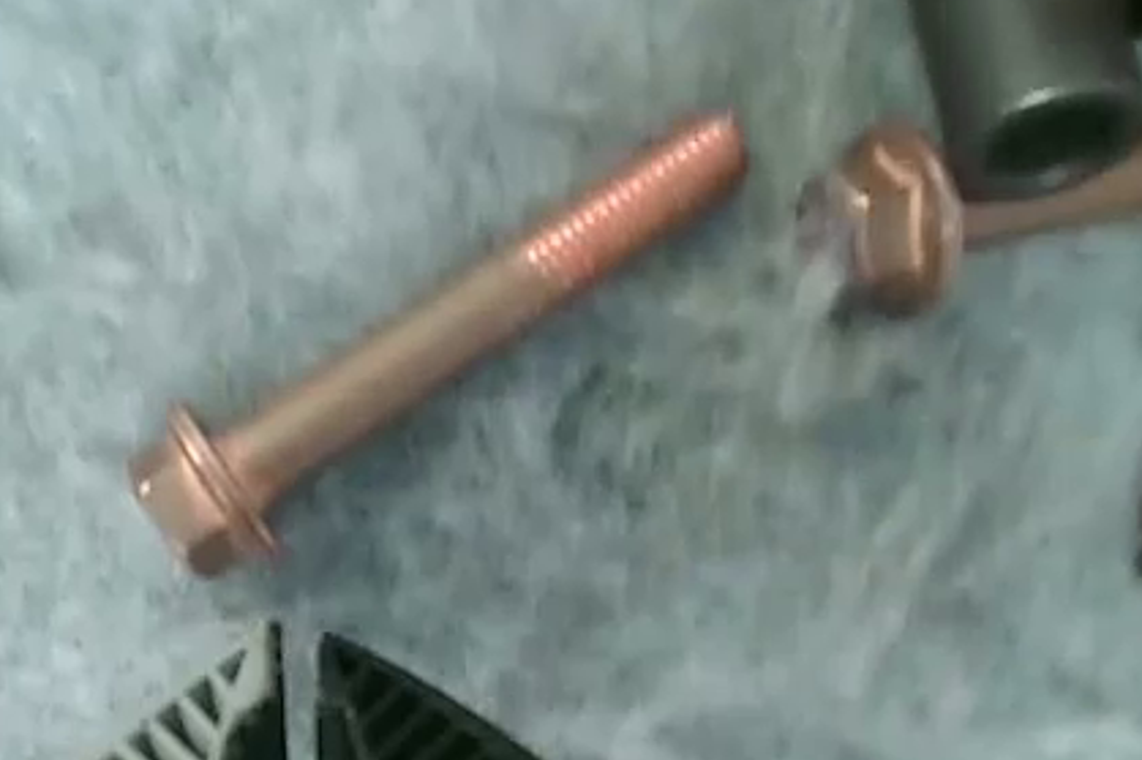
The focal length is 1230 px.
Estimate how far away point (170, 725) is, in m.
0.11
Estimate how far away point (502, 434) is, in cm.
13.8
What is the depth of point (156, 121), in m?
0.13
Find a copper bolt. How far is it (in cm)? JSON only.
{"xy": [451, 330], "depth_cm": 12.8}
